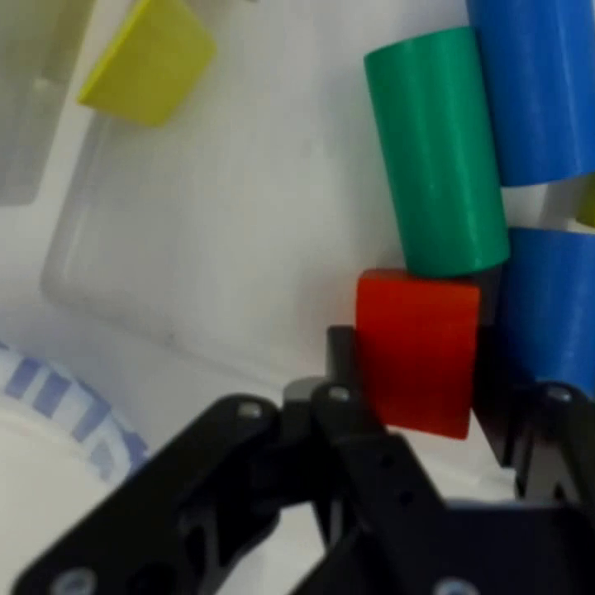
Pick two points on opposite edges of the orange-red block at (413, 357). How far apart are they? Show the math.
Actual span ≈ 4.2 cm
Edges: (407, 428), (420, 277)
Span in pixels = √((420 − 407)² + (428 − 277)²) = 152 px
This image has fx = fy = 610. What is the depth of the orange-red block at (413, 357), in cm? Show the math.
Distance = focal length × actual span ÷ span in pixels = 610 × 4.2 ÷ 152 = 16.9 cm
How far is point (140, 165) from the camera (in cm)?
18.6
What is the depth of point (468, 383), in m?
0.160
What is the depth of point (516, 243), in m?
0.172
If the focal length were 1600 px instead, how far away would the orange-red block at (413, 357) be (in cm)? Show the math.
Distance = focal length × actual span ÷ span in pixels = 1600 × 4.2 ÷ 152 = 44.2 cm
